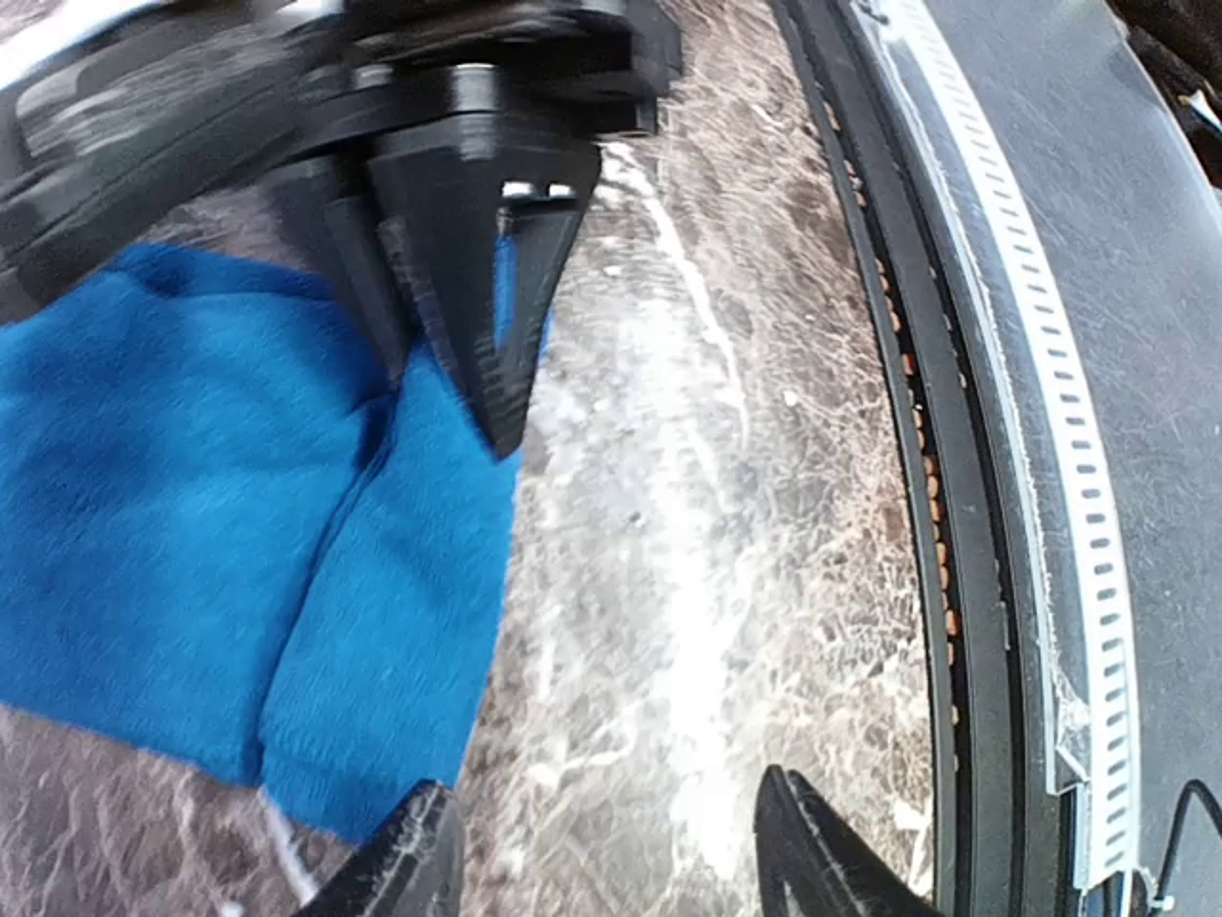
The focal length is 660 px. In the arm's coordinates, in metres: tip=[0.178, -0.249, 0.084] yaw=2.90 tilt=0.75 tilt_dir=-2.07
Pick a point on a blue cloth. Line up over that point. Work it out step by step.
Blue cloth: pixel (256, 539)
Where the gripper would land: (546, 748)
Error right in the picture ~ -0.075 m
Error up in the picture ~ 0.052 m
Picture right, in the arm's axes = (cos(yaw), sin(yaw)) = (cos(2.90), sin(2.90)) = (-0.971, 0.239)
Picture up, in the arm's axes = (-sin(yaw), cos(yaw)) = (-0.239, -0.971)
Move = error right * picture right + error up * picture up = -0.075 * (-0.971, 0.239) + 0.052 * (-0.239, -0.971) = (0.060, -0.068) m
Goal = tip + move = (0.178, -0.249) + (0.060, -0.068) = (0.238, -0.317) m
Length of the move = sqrt(0.060**2 + (-0.068)**2) = 0.091 m
Lined up already (within 0.02 m)? 0.091 >= 0.02, so no
